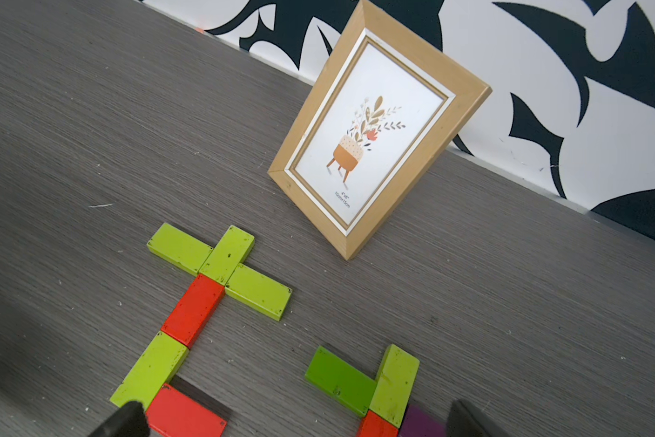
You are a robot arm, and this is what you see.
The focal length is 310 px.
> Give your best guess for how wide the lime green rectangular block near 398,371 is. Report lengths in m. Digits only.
0.032
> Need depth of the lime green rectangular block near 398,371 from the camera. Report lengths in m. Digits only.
0.280
